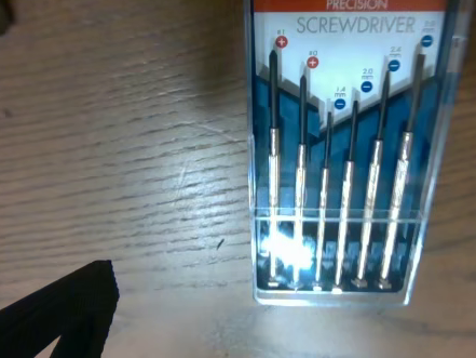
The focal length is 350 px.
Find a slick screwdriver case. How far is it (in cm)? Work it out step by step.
Location: (347, 143)
Endpoints: (249, 140), (444, 142)
Size in pixels = sqrt((444 - 249)**2 + (142 - 140)**2) = 195 px
Real size ~ 7.8 cm
Depth = focal length * real size / size in pixels = 350 * 7.8 / 195 = 14.0 cm
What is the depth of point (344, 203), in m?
0.146
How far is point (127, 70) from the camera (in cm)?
13.5
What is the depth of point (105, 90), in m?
0.138
